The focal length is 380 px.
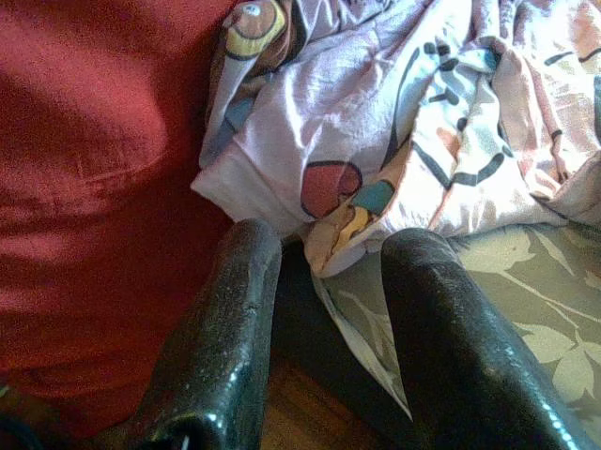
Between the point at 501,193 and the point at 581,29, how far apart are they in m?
0.457

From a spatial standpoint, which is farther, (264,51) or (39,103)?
(264,51)

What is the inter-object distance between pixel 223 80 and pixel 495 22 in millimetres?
389

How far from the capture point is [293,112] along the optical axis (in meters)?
0.303

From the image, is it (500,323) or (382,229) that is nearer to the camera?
(500,323)

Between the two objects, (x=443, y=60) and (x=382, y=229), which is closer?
(x=382, y=229)

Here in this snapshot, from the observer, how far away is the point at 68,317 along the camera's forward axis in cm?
34.8

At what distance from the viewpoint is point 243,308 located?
6.3 centimetres

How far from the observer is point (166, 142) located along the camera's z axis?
291 millimetres

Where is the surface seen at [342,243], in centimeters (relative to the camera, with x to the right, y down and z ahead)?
(3.0, 1.4, 27.5)

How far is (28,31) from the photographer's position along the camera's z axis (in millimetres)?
160

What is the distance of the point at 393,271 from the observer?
94mm

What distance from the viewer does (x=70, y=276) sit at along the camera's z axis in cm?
31.4

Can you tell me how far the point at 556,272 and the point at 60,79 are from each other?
38.0 cm

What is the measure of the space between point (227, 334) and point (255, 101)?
28.4 cm

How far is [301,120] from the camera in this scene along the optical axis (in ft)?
0.998

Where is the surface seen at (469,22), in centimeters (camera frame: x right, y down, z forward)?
(19.9, -23.9, 44.1)

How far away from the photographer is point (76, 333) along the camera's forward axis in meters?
0.371

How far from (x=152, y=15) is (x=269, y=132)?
115 mm

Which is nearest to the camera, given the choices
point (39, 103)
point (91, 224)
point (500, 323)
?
point (500, 323)

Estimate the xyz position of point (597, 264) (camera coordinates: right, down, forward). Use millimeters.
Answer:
(260, 35, 327)

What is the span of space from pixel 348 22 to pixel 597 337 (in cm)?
34.4

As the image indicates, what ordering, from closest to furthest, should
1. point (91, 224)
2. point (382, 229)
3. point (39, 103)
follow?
point (39, 103) < point (382, 229) < point (91, 224)
